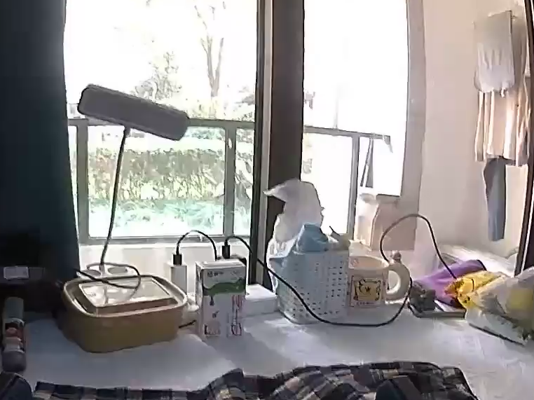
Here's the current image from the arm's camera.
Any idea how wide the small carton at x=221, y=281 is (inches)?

2.6in.

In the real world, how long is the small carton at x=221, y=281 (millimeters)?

106mm.

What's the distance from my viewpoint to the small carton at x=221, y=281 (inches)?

23.2in.

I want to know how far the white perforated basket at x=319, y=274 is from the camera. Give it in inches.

25.4in.

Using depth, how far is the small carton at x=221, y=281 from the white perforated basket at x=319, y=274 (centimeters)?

16.2cm.

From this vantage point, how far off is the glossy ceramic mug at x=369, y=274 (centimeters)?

67.2cm.

